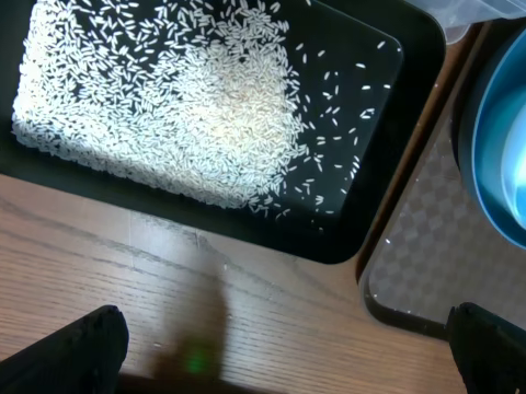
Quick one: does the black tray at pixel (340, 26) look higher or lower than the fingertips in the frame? higher
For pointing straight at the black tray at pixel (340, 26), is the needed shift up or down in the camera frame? up
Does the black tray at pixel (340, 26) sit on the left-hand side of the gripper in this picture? no
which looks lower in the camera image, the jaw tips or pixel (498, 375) pixel (498, 375)
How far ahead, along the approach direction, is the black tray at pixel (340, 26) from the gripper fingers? 21.7 centimeters
